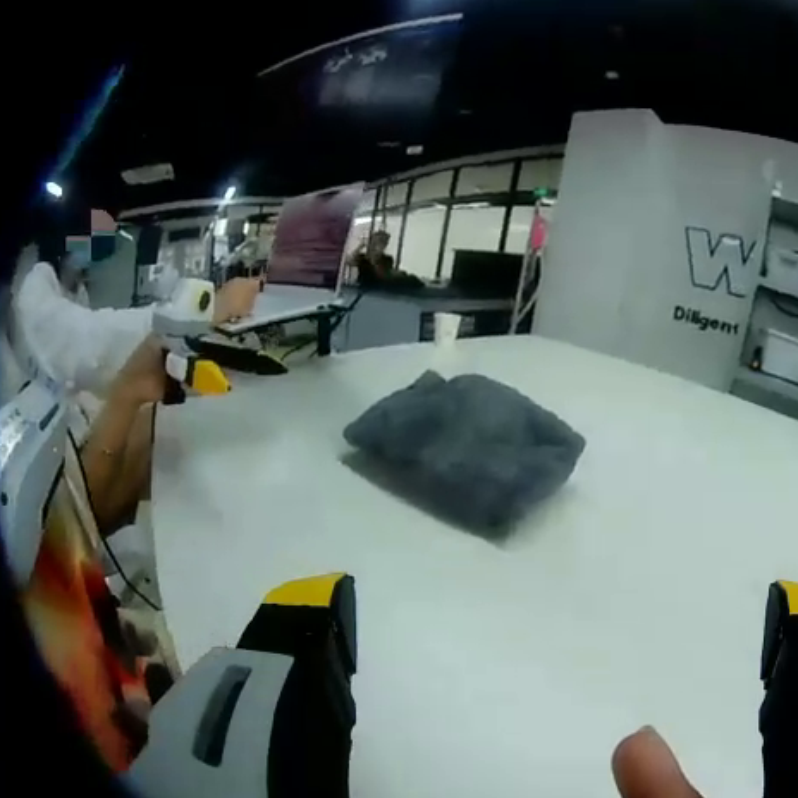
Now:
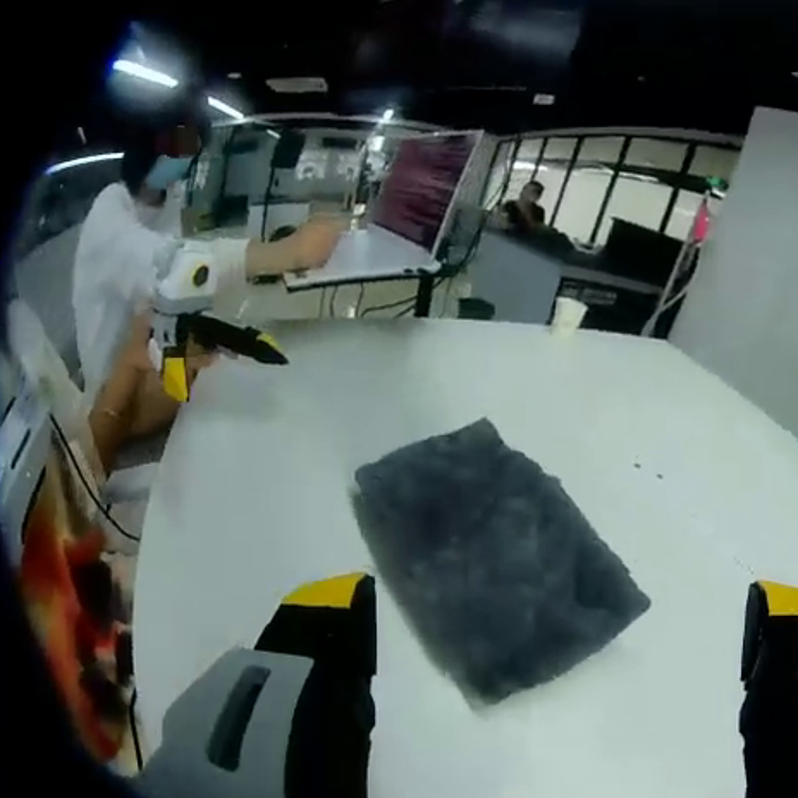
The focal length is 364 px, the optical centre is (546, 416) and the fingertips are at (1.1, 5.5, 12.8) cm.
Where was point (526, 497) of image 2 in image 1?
[484, 389]
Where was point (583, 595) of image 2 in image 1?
[540, 439]
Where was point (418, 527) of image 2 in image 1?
[414, 433]
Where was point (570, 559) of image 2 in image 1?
[523, 417]
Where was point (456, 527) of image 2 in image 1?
[442, 420]
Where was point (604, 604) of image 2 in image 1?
[555, 443]
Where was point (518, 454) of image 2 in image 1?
[463, 376]
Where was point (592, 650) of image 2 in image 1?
[560, 481]
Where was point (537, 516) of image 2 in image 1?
[495, 397]
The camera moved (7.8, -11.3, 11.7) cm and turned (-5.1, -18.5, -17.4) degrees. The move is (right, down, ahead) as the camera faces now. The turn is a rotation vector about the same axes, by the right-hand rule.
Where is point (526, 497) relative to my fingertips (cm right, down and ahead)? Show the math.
Same point in image 1: (484, 389)
Lens distortion: small
Without the rotation = (484, 389) rotated by (5.1, 18.5, 17.4) degrees = (617, 357)
Shift in y = 357 - 497 = -140 px
Pixels from centre = 357 - 416 = -59 px
Depth = (focal length × move down - pixels from centre × move ahead) / shift = (364 × (-11.3) - (-59) × 11.7) / (-140) = (-4113.2 - (-690.3)) / (-140) = -3422.9 / (-140) = 24.4 cm
Right of the camera = (x - centre x) × depth / focal length = (526 - 546) × 24.4 / 364 = -1.3 cm
Down from the camera = (y - centre y) × depth / focal length = (497 - 416) × 24.4 / 364 = 5.4 cm
From the fingertips = (right, down, depth) - fingertips = (-1.3, 5.4, 24.4) - (1.1, 5.5, 12.8) = (-2.4, -0.1, 11.6) cm
Would the fingertips close on that exact spot? no
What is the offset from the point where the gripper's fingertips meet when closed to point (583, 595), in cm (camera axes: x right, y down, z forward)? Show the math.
Same point in image 1: (540, 439)
Lens distortion: too large to triangulate
Depth ≈ 22.1 cm
Right of the camera ≈ 2.5 cm
Down from the camera ≈ 12.0 cm
From the fingertips = (right, down, depth) - fingertips = (2.5, 12.0, 22.1) - (1.1, 5.5, 12.8) = (1.4, 6.5, 9.3) cm
Would the fingertips close on that exact spot? no
